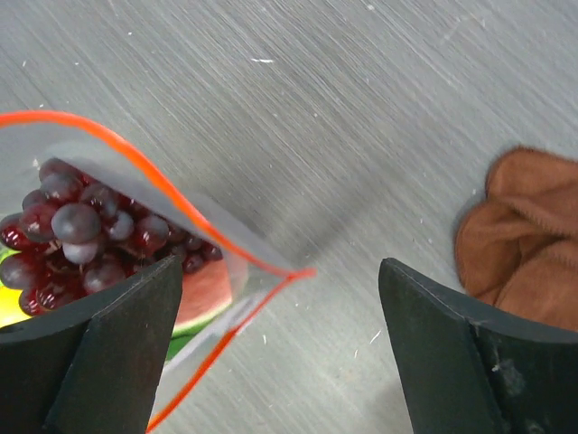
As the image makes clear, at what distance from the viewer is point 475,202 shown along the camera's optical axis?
34.7 cm

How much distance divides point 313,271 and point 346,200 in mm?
81

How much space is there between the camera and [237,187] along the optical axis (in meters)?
0.381

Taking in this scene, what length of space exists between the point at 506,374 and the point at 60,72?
1.650 feet

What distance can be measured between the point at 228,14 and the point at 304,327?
34.6cm

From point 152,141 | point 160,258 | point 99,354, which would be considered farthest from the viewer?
point 152,141

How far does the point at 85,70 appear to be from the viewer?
0.407 meters

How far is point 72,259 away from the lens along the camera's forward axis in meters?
0.176

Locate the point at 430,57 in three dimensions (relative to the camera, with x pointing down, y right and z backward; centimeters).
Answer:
(-16.5, 14.7, -35.4)

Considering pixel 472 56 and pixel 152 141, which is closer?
pixel 472 56

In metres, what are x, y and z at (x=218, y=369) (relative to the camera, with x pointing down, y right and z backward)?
(0.160, -0.072, -0.383)

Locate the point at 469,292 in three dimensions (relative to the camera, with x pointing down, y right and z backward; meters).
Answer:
(0.068, 0.177, -0.338)

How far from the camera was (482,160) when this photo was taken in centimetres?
34.7

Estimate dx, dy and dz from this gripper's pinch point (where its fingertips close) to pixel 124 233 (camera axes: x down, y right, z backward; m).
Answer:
(-0.011, -0.083, -0.040)

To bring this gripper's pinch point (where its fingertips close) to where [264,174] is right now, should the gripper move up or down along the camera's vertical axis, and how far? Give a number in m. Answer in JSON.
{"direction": "up", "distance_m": 0.067}

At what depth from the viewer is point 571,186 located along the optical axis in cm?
32.3

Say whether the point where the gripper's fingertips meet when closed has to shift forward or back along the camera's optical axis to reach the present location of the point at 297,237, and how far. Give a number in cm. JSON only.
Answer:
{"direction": "forward", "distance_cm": 22.2}

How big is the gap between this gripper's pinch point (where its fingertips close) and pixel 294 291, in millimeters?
229

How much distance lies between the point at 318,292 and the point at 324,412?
0.411 ft

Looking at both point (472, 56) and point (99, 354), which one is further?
point (472, 56)

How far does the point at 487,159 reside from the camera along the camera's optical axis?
1.135 ft

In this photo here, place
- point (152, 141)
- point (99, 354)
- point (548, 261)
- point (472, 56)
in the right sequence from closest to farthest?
point (99, 354) → point (548, 261) → point (472, 56) → point (152, 141)

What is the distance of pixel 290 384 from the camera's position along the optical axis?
0.371 meters

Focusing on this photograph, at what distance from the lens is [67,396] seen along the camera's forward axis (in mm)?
71

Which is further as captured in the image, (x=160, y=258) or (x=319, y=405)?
(x=319, y=405)

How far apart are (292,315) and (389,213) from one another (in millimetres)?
145

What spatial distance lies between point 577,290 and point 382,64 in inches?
10.57
